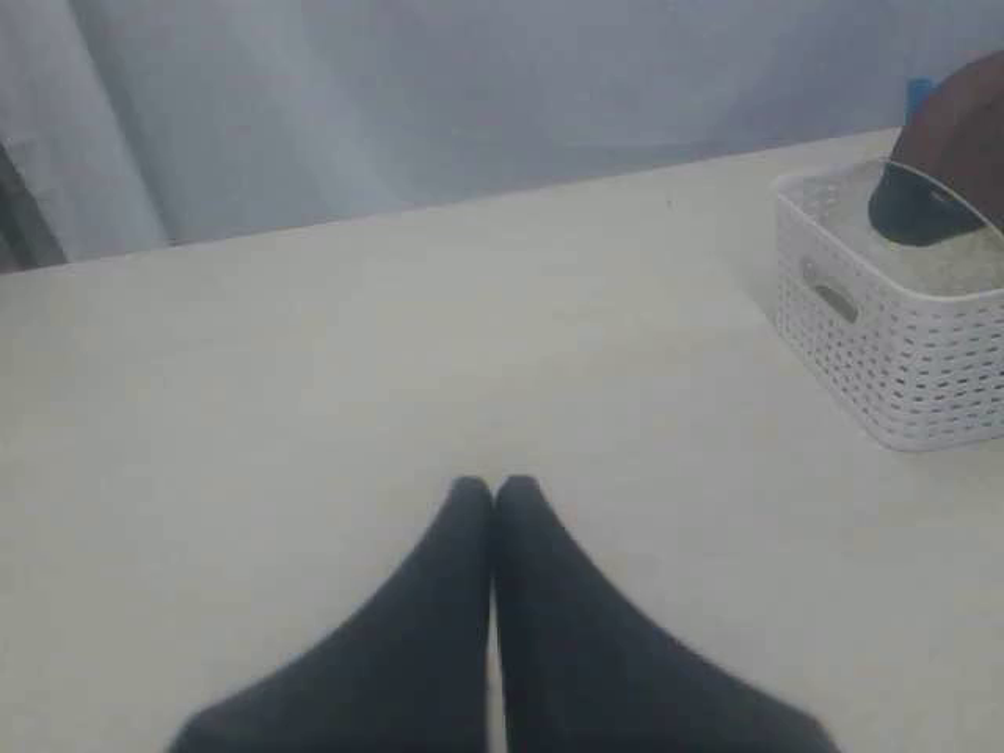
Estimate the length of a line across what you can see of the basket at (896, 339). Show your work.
Real span ≈ 13.9 cm
Edges: (887, 160), (887, 444)
Apparent span = 444 - 160 = 284 px
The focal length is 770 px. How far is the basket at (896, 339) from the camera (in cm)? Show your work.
Depth = focal length × real span / apparent span = 770 × 13.9 / 284 = 37.7 cm
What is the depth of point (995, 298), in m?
0.316
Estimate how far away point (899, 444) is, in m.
0.370
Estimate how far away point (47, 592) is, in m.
0.351
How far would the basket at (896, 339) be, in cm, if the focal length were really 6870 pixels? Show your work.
Depth = focal length × real span / apparent span = 6870 × 13.9 / 284 = 336.2 cm
